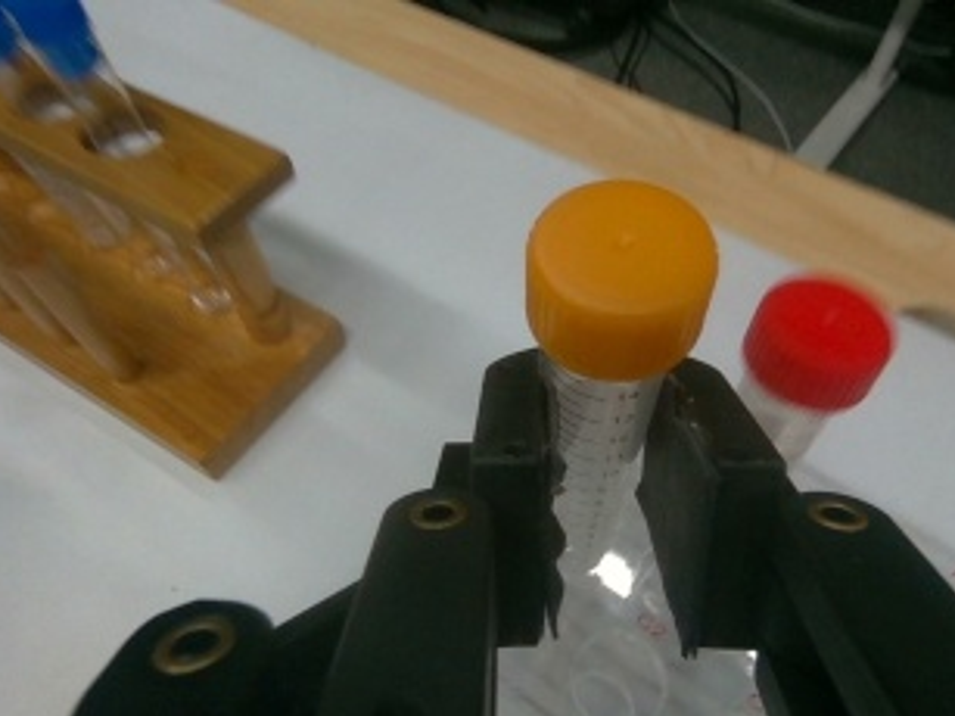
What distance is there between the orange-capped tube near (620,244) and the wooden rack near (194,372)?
207 millimetres
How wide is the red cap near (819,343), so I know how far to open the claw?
20 millimetres
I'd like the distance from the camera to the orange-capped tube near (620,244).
59 millimetres
